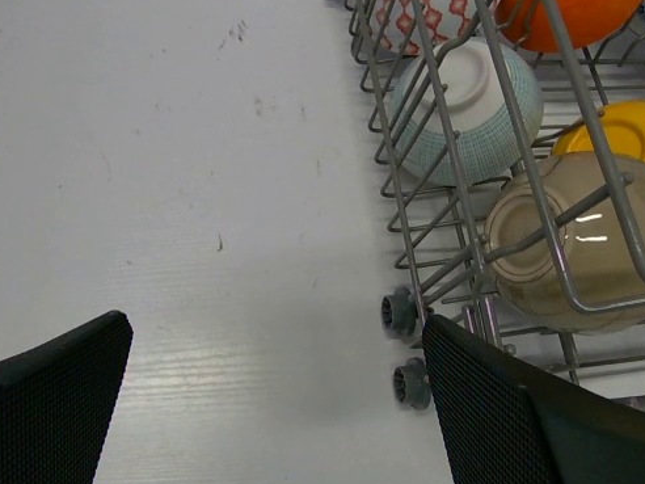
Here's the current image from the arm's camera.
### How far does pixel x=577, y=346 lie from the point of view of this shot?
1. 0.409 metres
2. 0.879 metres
1

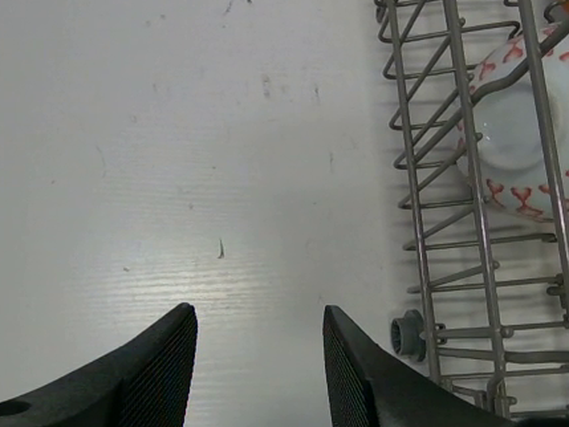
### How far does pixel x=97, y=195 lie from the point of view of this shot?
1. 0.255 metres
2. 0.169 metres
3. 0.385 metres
3

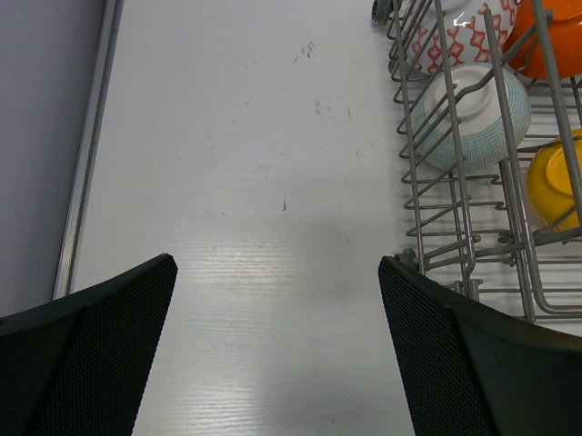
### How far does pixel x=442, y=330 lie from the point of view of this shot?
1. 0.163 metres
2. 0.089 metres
2

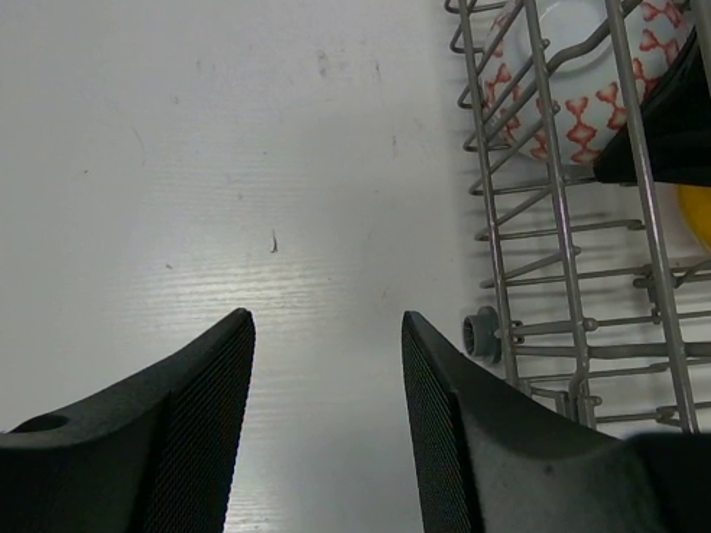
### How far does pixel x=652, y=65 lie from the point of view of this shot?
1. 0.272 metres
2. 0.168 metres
1

